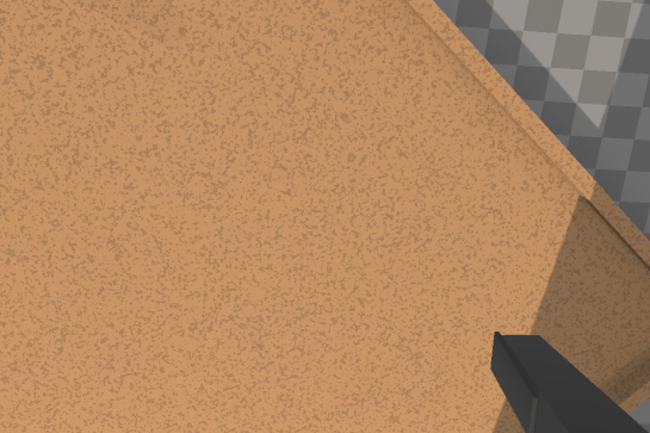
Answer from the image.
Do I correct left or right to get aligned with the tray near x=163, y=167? left
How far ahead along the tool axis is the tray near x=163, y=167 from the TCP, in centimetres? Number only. 10.6
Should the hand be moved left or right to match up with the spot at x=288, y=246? right
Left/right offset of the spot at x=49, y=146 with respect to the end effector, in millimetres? 56 to the left
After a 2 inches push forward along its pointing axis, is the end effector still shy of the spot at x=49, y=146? yes
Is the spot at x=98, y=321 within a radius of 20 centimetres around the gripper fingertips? yes
